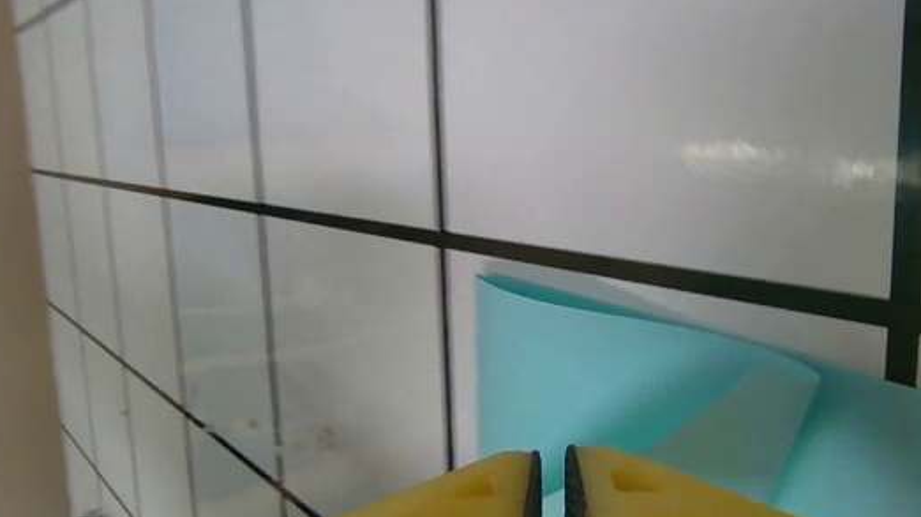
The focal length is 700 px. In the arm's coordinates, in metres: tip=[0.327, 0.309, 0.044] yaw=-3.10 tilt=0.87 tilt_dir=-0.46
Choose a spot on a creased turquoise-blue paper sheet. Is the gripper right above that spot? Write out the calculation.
Creased turquoise-blue paper sheet: pixel (860, 454)
Spot straight below the gripper: (697, 419)
Offset right in the image ≈ 0.027 m
Offset up in the image ≈ 0.001 m
Image right, in the arm's axes = (cos(yaw), sin(yaw)) = (cos(-3.10), sin(-3.10)) = (-0.999, -0.042)
Image up, in the arm's axes = (-sin(yaw), cos(yaw)) = (0.042, -0.999)
Move = offset right × image right + offset up × image up = 0.027 × (-0.999, -0.042) + 0.001 × (0.042, -0.999) = (-0.027, -0.002) m
New position = tip + move = (0.327, 0.309) + (-0.027, -0.002) = (0.300, 0.307) m
Length of the move = √((-0.027)² + (-0.002)²) = 0.027 m
Lined up (within 0.02 m)? 0.027 ≥ 0.02, so no
